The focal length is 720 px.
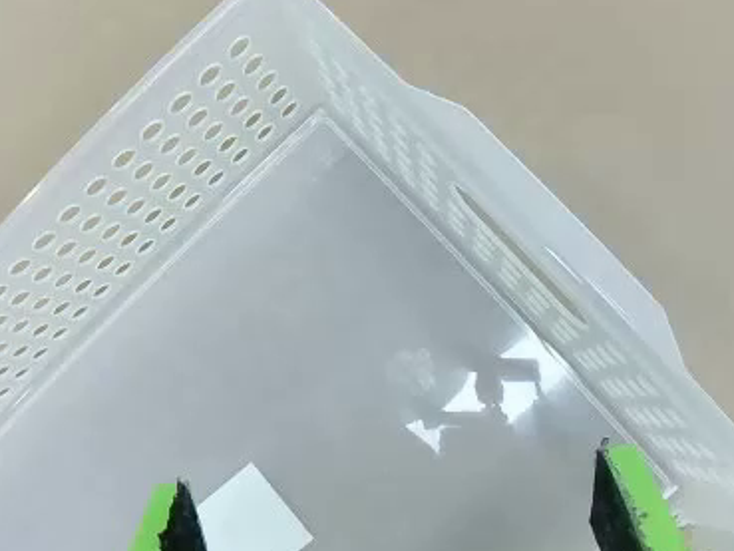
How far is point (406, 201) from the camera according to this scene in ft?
0.831

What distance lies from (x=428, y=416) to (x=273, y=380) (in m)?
0.054

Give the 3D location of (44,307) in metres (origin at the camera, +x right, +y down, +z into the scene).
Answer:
(-0.109, 0.011, 0.228)

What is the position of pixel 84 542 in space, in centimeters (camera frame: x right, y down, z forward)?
(-10.4, 9.9, 24.1)

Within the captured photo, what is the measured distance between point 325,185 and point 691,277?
0.139 metres

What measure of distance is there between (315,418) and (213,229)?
0.076m

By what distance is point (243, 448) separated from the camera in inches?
9.44

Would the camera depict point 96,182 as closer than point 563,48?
Yes

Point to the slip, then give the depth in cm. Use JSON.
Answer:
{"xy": [251, 536], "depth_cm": 23.5}

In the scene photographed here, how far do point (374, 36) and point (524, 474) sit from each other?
0.172 meters

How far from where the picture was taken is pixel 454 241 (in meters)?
0.246

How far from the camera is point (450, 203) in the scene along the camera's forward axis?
22.6cm

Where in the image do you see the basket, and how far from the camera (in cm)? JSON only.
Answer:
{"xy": [130, 205], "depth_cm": 22.0}

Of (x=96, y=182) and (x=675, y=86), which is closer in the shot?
(x=96, y=182)

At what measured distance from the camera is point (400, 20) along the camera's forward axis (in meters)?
0.271

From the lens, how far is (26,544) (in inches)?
9.52

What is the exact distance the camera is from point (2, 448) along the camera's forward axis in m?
0.249

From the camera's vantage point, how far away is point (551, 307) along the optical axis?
0.731ft
